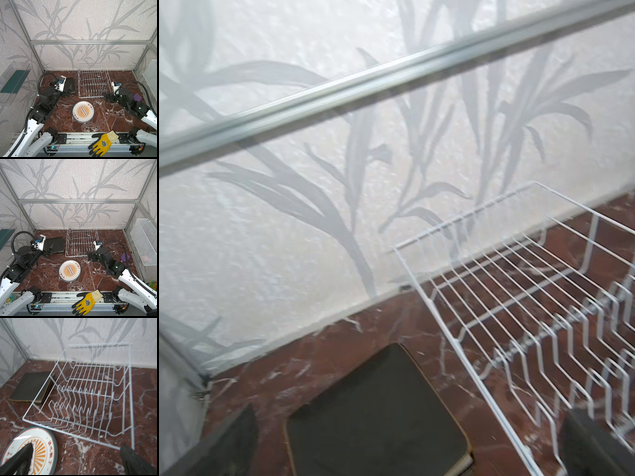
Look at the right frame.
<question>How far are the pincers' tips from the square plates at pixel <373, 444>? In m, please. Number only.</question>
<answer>0.367</answer>
